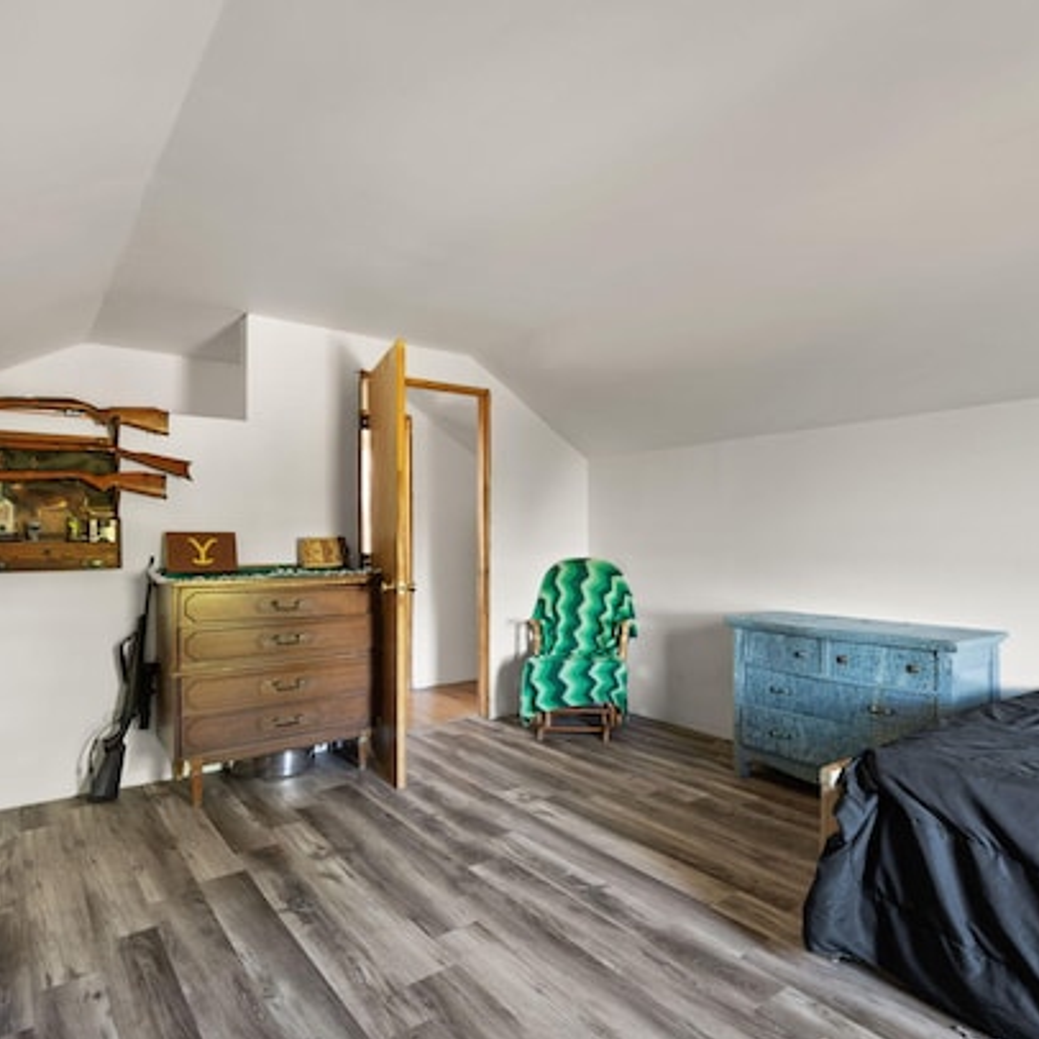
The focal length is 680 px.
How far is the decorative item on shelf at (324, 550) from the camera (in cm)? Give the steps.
Endpoints: (295, 552), (347, 552)
Actual size ≈ 27.2 cm
Size in the image = 347 − 295 = 52 px
Depth = focal length × actual size / size in the image = 680 × 27.2 / 52 = 355.7 cm
